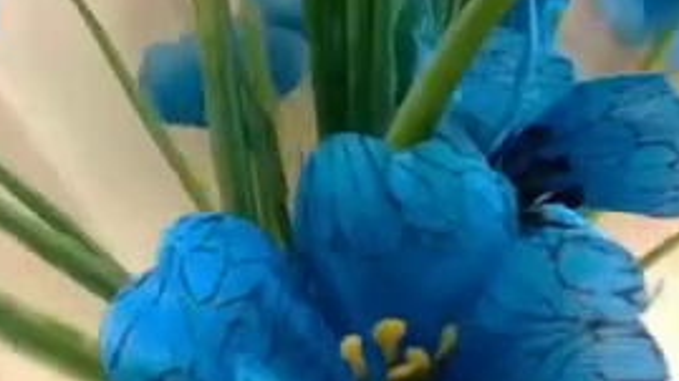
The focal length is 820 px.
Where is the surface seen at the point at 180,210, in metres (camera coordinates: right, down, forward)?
(-0.035, 0.004, 0.181)

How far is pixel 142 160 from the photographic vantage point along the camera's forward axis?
180 millimetres

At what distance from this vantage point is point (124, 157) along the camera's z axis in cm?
18.0

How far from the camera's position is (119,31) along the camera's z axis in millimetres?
174

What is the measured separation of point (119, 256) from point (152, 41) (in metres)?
0.049

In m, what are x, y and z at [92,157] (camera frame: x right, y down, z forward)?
(-0.055, -0.007, 0.181)

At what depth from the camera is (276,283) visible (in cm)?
8.3

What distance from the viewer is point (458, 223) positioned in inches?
3.17

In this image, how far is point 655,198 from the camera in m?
0.110

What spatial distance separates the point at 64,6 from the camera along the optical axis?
174 millimetres

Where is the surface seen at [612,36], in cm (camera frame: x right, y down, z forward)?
(5.4, -3.1, 16.6)

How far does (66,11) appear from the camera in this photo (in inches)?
6.87

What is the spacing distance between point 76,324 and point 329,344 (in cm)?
12.6

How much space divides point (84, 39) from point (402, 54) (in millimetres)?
88

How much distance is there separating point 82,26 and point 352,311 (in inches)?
4.67

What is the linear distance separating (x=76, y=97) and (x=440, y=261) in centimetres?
12.3

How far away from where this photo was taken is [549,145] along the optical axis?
0.113m
